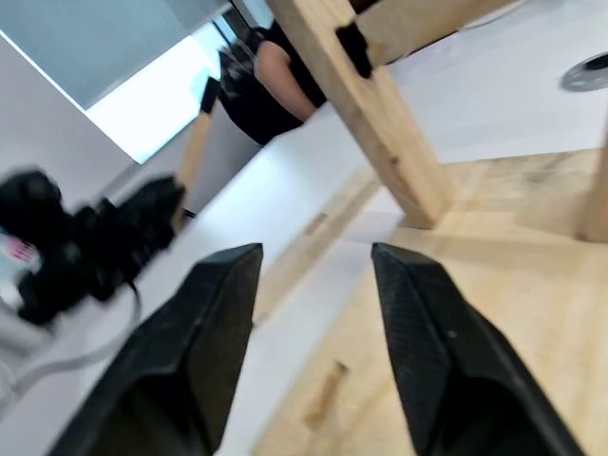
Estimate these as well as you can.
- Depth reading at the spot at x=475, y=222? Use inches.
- 6.7 in.
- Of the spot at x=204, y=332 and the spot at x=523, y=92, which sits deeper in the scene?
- The spot at x=523, y=92.
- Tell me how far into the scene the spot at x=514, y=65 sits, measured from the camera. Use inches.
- 12.7 in.
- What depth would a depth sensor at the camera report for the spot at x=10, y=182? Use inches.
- 7.5 in.
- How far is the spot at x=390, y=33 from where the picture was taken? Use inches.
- 5.4 in.
